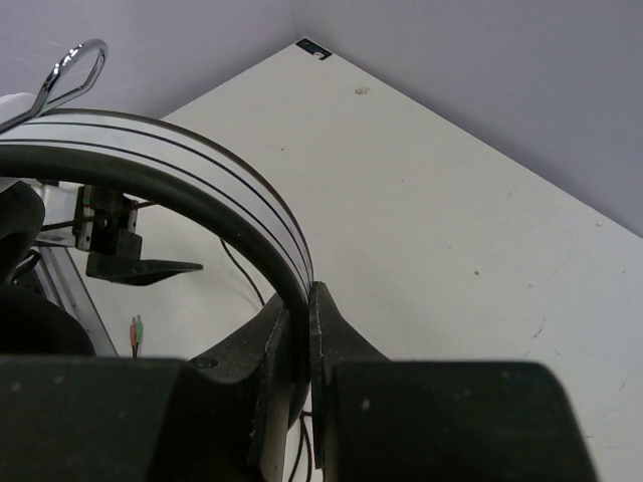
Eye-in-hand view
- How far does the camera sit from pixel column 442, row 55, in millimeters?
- Around 677 mm
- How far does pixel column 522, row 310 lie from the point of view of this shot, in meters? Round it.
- Around 0.54 m
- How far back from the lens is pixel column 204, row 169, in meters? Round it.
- Around 0.10 m
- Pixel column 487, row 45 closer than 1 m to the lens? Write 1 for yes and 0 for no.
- 1
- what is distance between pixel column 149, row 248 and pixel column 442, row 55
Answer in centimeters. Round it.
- Around 61 cm
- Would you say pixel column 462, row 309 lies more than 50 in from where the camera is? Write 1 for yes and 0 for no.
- 0
